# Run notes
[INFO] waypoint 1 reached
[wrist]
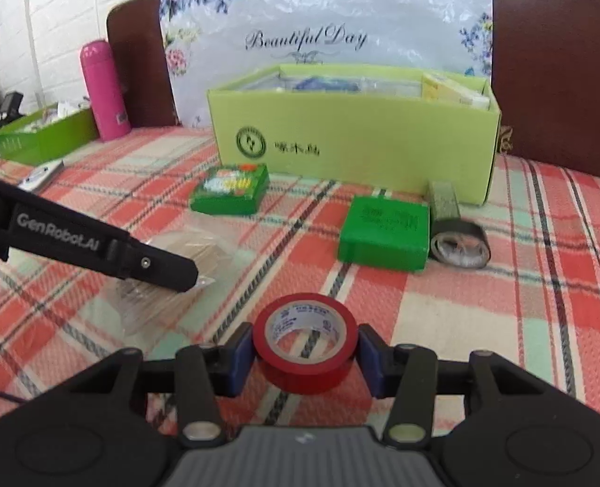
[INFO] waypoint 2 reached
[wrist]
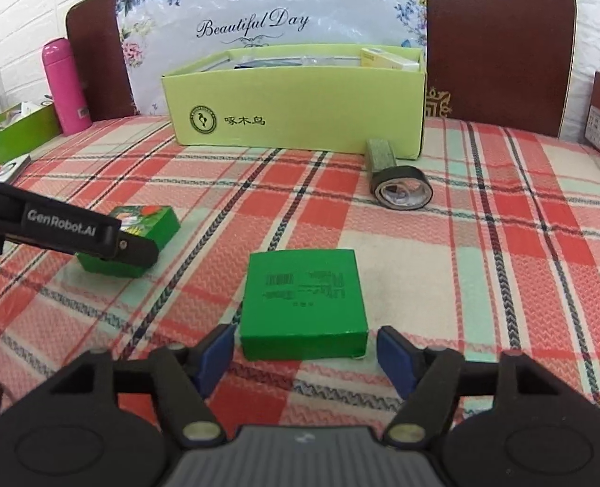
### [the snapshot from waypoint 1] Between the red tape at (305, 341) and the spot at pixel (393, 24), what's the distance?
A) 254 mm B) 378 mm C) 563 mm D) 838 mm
B

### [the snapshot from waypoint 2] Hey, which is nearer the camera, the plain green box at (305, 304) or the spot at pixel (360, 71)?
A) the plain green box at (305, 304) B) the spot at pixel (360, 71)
A

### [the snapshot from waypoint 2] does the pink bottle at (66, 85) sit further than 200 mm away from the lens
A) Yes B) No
A

